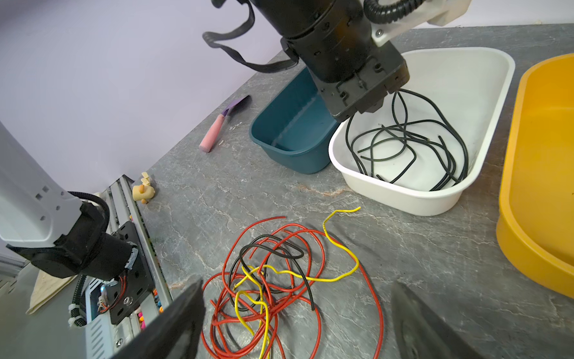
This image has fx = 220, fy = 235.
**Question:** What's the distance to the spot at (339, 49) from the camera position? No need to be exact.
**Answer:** It's roughly 15 centimeters from the lens.

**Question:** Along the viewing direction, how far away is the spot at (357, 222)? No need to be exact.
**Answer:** The depth is 28 centimeters.

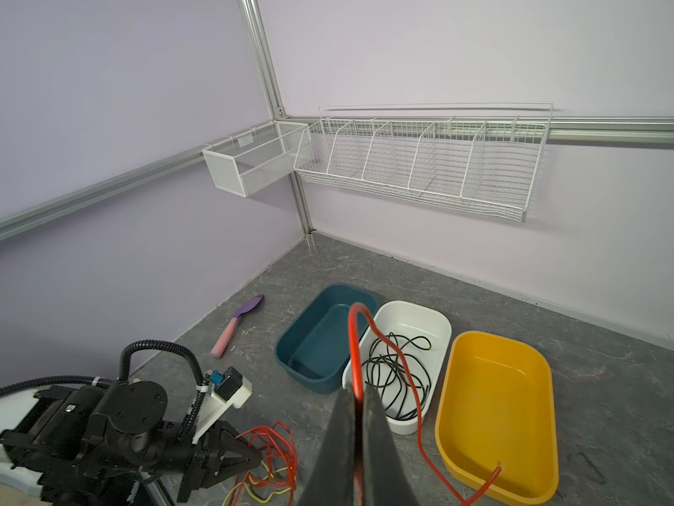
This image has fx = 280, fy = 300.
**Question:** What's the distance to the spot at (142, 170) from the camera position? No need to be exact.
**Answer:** It's roughly 68 centimeters from the lens.

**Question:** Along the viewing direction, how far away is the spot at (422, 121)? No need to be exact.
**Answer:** The depth is 61 centimeters.

